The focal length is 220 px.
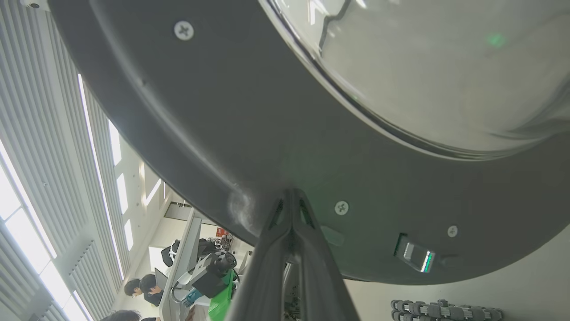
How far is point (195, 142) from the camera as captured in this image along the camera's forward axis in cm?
10.9

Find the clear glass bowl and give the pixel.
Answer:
[445,67]

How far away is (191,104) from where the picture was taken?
10.6 cm

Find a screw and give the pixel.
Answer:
(342, 207)

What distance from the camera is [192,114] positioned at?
106 mm

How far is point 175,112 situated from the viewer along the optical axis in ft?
0.34
